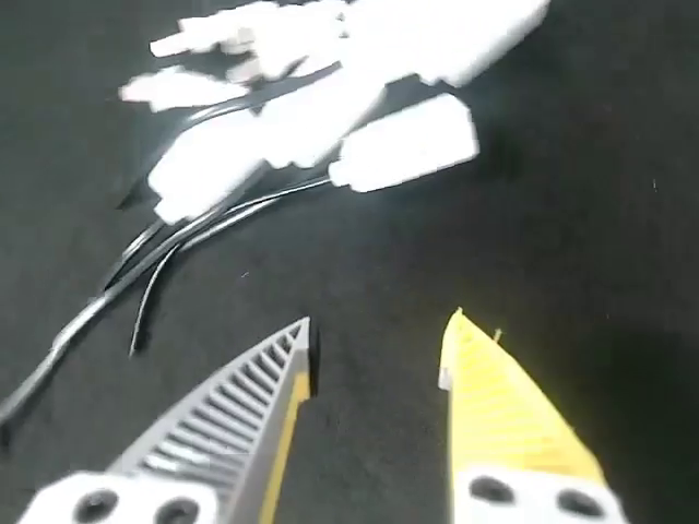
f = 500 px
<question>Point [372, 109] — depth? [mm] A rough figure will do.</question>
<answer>212 millimeters.</answer>
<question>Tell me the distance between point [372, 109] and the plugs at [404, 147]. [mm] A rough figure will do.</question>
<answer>28 millimeters.</answer>
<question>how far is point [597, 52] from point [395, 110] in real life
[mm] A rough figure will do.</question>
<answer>84 millimeters.</answer>
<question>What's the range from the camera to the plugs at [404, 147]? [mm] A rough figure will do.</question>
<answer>195 millimeters.</answer>
